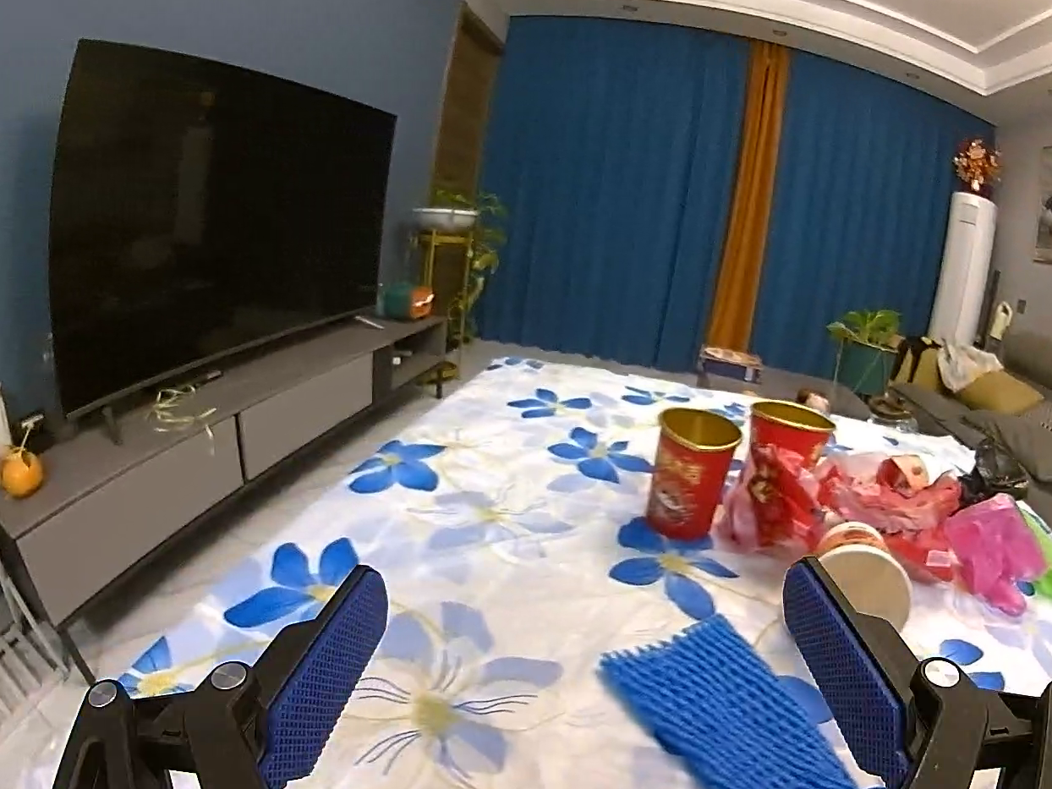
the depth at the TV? 103.7 cm
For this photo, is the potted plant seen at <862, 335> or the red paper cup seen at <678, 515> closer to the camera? the red paper cup
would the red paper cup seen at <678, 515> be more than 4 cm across yes
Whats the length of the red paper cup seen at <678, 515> 10.3 cm
